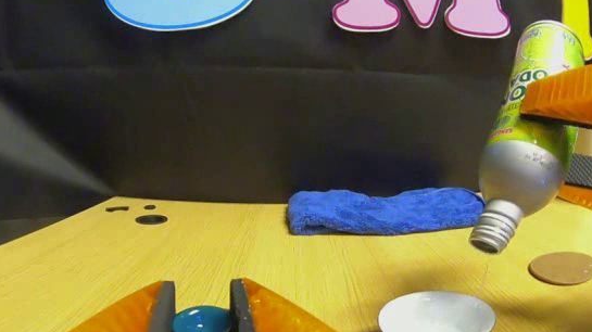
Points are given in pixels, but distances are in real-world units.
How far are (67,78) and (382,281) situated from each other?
2.056ft

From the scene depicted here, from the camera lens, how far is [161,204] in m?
0.653

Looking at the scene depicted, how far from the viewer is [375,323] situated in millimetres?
263

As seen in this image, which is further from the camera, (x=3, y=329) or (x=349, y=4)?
(x=349, y=4)

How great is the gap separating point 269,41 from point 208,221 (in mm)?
360

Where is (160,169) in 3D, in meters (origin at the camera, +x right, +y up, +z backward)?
(-0.259, -0.012, -0.631)

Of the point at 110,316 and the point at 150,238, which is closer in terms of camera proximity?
the point at 110,316

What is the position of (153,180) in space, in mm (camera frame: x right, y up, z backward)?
(-277, -37, -642)

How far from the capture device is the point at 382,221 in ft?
1.693

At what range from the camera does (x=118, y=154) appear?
608 millimetres

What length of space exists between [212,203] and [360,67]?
406 mm

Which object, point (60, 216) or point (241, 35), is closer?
point (241, 35)

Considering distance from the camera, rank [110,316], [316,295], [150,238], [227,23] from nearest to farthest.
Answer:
[110,316], [316,295], [150,238], [227,23]

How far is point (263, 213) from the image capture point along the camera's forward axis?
0.634 meters

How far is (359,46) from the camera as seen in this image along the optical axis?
0.557 metres

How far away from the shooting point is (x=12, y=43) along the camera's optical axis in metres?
0.462

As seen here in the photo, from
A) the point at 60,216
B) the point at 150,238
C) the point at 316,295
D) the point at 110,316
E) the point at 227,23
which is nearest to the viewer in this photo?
the point at 110,316

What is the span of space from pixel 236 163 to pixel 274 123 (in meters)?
0.112

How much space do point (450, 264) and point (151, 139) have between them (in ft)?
1.775

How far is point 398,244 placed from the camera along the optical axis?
461 millimetres

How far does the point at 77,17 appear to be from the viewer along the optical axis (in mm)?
472

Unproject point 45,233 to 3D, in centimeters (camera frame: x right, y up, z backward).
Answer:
(-35.4, -12.7, -40.3)

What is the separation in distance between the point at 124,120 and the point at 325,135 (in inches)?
14.60
